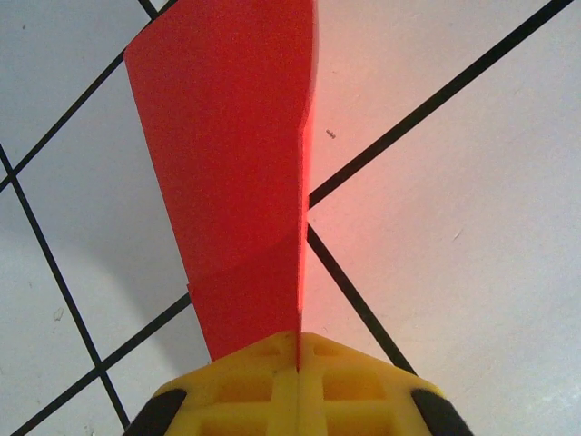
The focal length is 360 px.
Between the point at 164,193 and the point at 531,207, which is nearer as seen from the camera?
the point at 531,207

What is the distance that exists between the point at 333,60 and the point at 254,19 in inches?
1.24

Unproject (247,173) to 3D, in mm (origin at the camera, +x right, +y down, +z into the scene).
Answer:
(-13, -15, 116)

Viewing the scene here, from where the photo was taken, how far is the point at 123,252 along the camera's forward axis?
0.141m

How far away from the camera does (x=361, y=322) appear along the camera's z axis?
0.108 meters

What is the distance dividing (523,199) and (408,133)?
1.42 inches

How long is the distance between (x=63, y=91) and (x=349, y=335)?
0.522 ft

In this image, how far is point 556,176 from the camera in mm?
94

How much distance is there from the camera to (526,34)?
0.324 ft

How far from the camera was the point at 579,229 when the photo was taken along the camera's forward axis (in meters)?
0.091

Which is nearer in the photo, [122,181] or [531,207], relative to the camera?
[531,207]

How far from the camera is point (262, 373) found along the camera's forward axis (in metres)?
0.071

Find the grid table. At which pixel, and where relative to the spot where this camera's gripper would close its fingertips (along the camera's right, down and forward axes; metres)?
[454,182], offset (0.046, -0.045, 0.008)

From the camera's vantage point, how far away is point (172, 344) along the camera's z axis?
0.130 m

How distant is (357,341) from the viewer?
0.108m

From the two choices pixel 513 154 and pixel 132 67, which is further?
pixel 132 67

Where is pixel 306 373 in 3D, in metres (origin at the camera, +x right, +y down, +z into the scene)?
(0.003, 0.030, 0.069)
